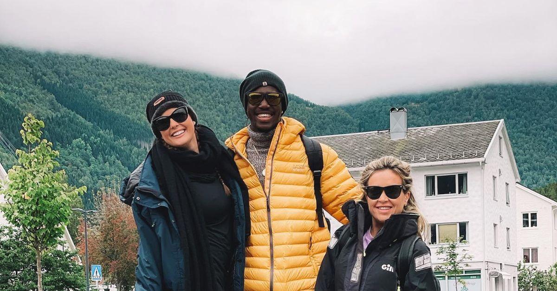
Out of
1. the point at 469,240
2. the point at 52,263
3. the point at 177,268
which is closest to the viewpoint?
the point at 177,268

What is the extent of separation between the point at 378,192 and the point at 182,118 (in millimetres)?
1272

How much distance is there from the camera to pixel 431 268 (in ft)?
12.5

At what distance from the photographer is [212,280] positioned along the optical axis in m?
4.34

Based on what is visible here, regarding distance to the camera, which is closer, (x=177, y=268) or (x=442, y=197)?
(x=177, y=268)

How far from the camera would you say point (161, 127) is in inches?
178

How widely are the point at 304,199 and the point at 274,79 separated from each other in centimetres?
81

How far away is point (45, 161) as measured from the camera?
1998 cm

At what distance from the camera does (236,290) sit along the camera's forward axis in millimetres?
4547

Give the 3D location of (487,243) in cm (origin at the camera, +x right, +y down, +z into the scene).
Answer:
(1016, 478, 3606)

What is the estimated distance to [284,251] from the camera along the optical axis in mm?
4598

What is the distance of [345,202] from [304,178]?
0.51 metres

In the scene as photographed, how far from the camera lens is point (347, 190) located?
16.0 feet

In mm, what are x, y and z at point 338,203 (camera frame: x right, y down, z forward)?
(391, 379, 4852)

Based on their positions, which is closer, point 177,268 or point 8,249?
point 177,268

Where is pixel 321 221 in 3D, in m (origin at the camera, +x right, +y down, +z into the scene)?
(0.28, 0.49, 4.77)

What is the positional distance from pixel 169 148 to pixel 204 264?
0.75 m

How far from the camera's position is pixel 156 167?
14.4 ft

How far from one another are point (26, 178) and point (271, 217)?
16162 millimetres

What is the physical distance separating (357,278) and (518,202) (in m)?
61.7

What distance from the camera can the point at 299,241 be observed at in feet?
15.2

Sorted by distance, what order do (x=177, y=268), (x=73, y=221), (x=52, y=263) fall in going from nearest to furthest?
(x=177, y=268) → (x=52, y=263) → (x=73, y=221)
